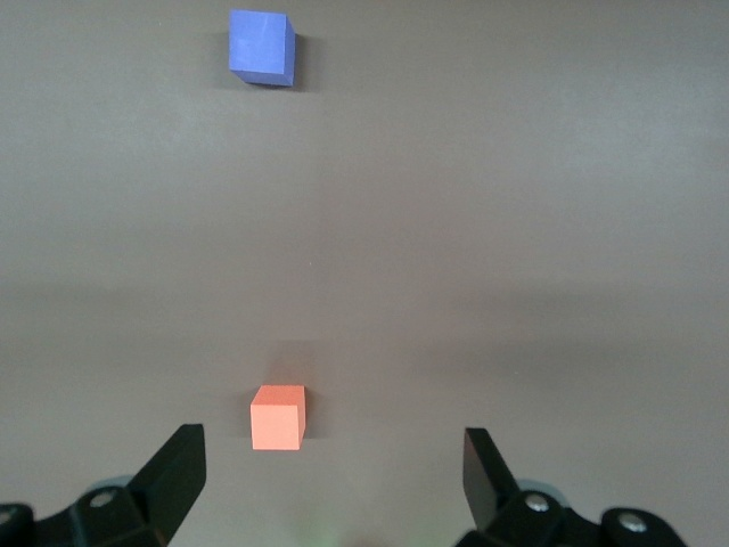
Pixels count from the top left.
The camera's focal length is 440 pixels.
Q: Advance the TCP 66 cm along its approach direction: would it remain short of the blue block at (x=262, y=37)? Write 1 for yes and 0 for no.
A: 0
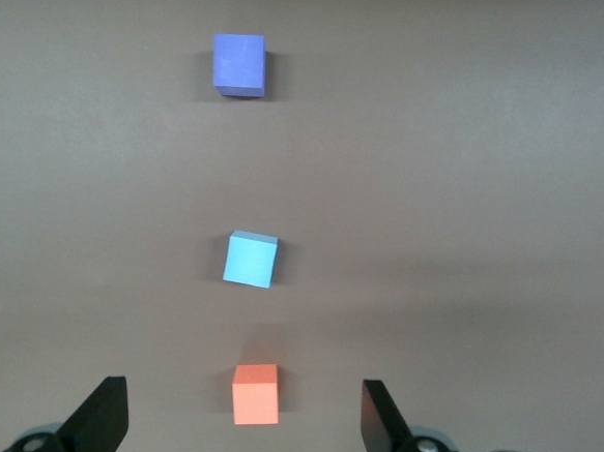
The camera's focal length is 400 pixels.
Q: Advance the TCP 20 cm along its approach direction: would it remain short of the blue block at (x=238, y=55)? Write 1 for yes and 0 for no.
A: 1
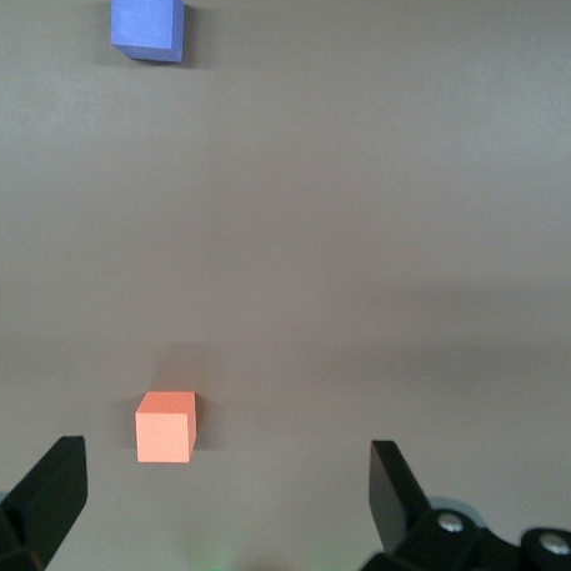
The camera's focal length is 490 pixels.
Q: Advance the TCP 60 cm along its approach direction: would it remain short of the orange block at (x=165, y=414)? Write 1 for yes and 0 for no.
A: 0
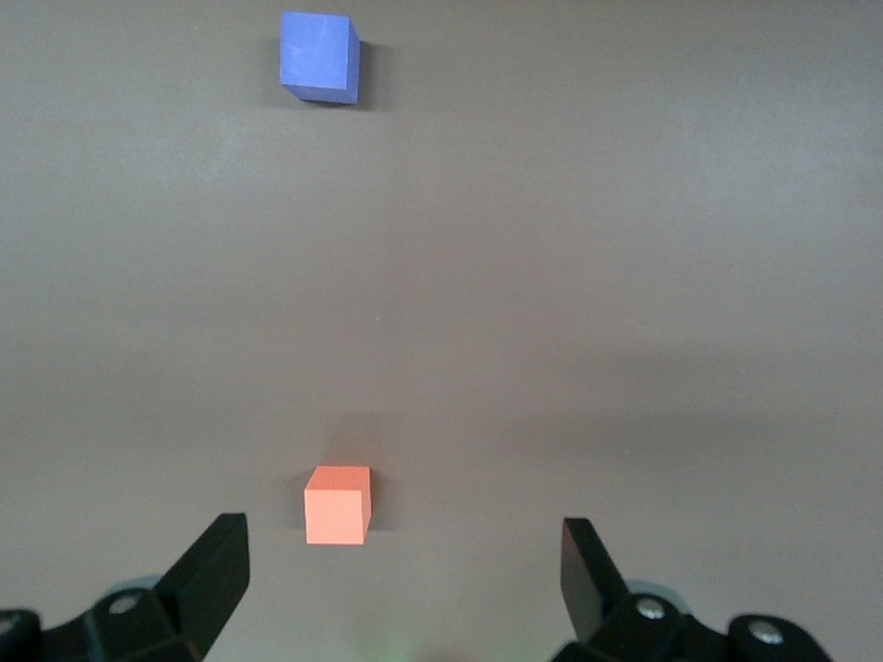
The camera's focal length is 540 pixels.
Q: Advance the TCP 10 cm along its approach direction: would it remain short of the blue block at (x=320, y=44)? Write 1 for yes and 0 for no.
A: 1
